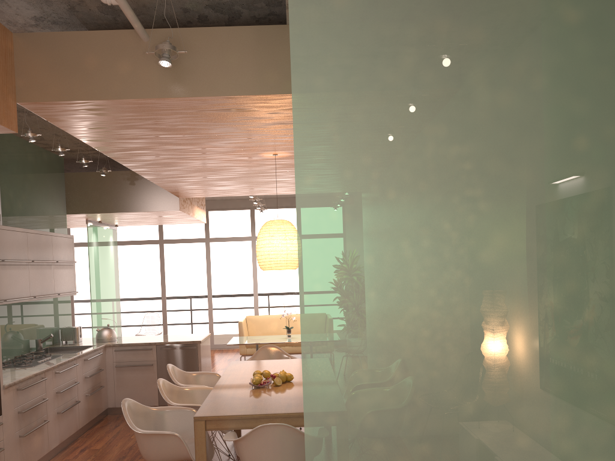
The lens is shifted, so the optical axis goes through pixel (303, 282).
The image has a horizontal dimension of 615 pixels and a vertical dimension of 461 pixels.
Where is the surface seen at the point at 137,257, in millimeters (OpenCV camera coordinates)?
(-3669, -548, 11732)

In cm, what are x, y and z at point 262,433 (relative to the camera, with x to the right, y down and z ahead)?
(-25, 91, 320)

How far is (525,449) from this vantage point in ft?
6.89

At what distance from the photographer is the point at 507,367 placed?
2.09 meters

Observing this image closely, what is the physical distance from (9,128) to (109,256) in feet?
20.6

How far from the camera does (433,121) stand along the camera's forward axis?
206 cm

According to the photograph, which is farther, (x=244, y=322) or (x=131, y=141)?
(x=244, y=322)

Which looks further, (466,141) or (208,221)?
(208,221)

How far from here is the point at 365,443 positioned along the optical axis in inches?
82.3

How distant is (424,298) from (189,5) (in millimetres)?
2389

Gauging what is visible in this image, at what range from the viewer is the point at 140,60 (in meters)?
3.07

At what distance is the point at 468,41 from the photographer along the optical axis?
2052mm

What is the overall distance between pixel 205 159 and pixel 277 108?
1666mm

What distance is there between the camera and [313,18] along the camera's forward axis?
2040mm

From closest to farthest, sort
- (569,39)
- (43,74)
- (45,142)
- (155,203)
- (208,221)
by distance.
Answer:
(569,39), (43,74), (45,142), (155,203), (208,221)

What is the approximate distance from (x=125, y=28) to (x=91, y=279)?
542 centimetres

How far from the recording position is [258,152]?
4633 millimetres

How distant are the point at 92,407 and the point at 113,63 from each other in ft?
14.3

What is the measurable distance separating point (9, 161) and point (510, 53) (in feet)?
18.4

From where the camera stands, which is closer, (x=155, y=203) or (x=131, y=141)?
(x=131, y=141)

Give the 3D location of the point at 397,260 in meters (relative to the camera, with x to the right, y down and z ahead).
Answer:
(0.37, -0.08, 2.07)

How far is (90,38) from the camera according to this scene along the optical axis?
3065 millimetres

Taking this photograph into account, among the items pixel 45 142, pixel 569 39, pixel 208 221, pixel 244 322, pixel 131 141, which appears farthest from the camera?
pixel 208 221
